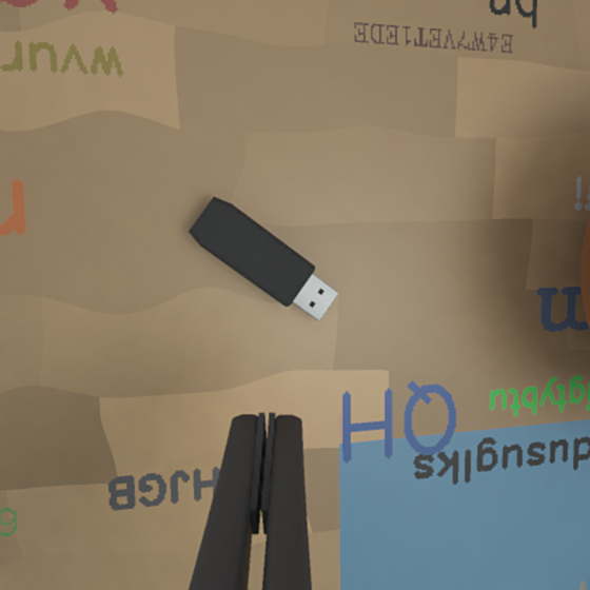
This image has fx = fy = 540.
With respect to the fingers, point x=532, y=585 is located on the right.
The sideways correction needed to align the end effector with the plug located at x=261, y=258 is 0.6 centimetres left.
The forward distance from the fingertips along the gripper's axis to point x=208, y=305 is 6.1 centimetres.
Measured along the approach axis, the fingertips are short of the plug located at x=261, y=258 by 6.7 centimetres.
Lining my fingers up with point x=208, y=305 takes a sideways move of 2.5 centimetres left.
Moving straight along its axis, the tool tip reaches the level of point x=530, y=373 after 7.2 centimetres.
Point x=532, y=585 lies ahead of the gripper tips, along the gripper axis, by 2.7 centimetres.
